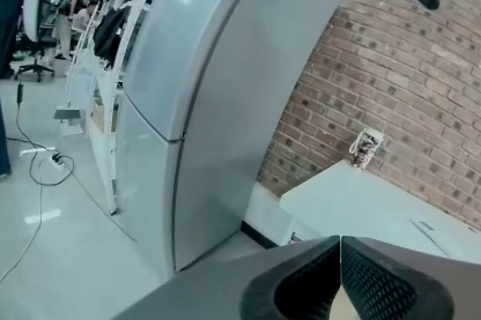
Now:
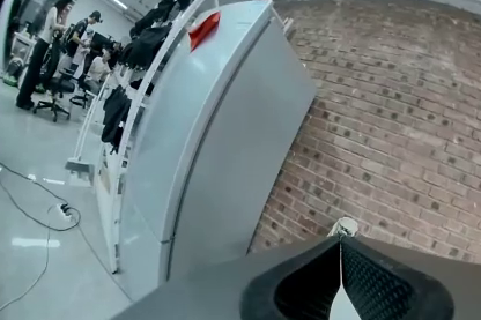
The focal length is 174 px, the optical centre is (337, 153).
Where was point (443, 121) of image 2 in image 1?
[470, 46]
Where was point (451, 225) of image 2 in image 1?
[470, 147]
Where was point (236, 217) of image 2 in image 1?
[252, 126]
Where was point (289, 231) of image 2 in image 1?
[305, 147]
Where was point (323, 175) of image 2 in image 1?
[345, 86]
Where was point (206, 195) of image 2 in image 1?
[224, 88]
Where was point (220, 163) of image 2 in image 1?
[243, 49]
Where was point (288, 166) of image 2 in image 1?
[306, 79]
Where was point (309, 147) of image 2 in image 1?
[330, 57]
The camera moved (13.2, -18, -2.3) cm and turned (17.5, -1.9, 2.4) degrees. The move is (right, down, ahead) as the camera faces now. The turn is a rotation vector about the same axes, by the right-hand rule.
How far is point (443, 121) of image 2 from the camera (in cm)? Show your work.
Same point in image 1: (470, 46)
Lens distortion: too large to triangulate
Depth by eye ≈ 79.5 cm
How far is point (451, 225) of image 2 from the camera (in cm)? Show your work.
Same point in image 1: (470, 147)
Lens distortion: too large to triangulate
Depth by eye ≈ 69.9 cm
